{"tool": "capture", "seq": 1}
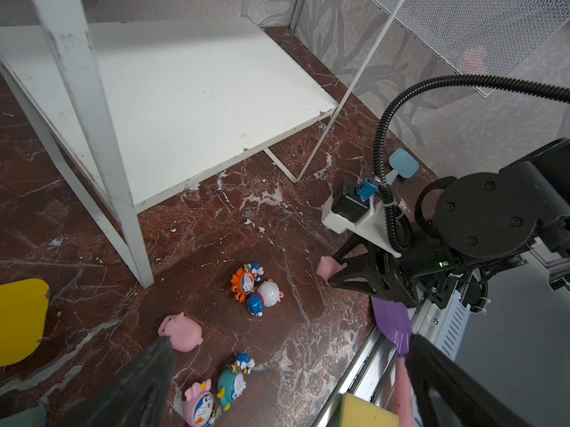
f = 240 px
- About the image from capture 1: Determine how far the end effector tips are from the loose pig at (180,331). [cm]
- about 21.7 cm
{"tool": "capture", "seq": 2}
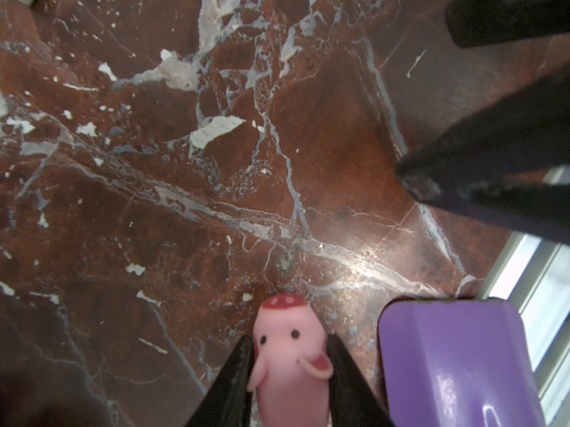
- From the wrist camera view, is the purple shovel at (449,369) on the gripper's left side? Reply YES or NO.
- NO
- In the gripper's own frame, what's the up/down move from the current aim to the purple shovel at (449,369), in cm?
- down: 1.7 cm
